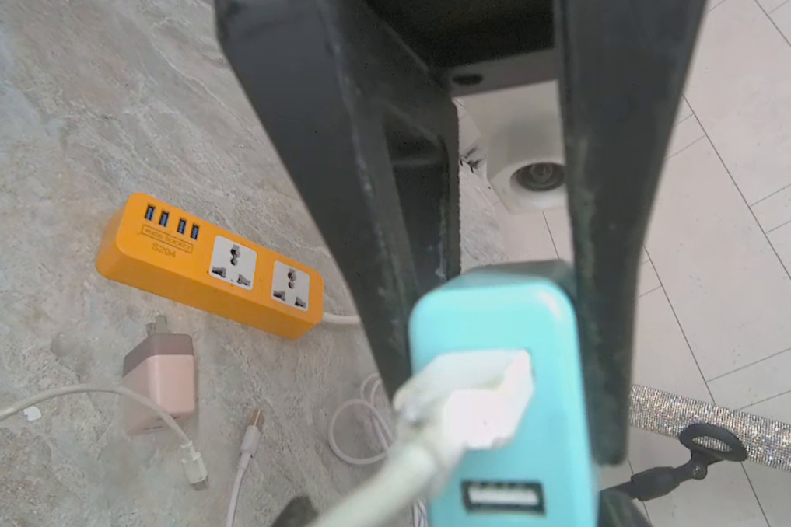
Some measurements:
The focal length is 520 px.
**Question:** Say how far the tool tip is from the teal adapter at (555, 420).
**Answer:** The gap is 4 cm.

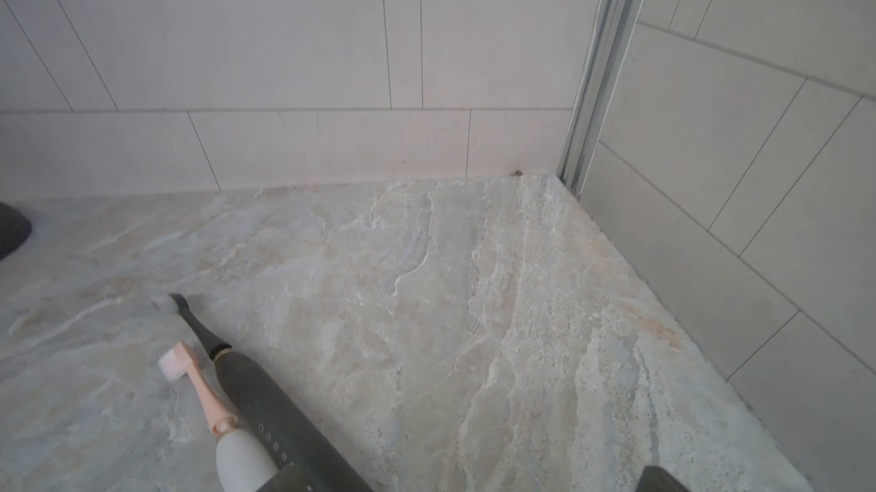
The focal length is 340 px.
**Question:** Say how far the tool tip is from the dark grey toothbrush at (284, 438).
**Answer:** The gap is 15 cm.

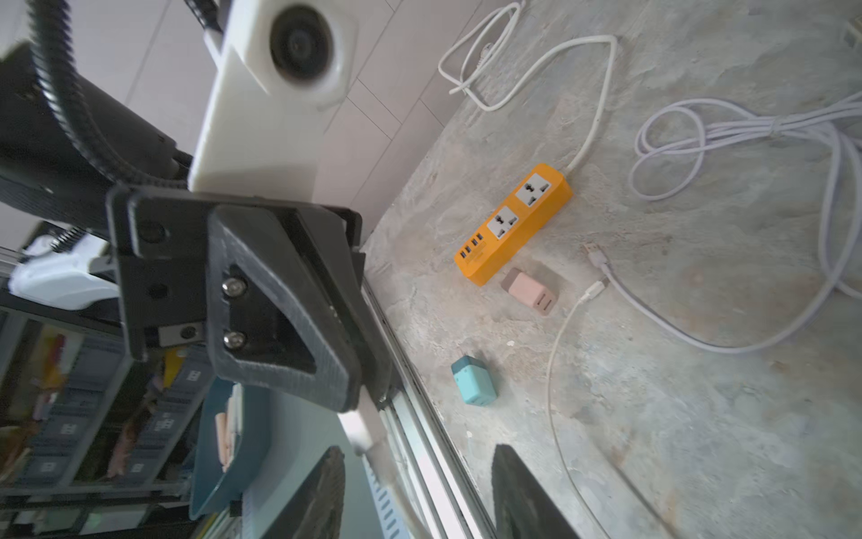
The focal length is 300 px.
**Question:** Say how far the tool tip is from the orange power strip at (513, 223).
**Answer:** The gap is 33 cm.

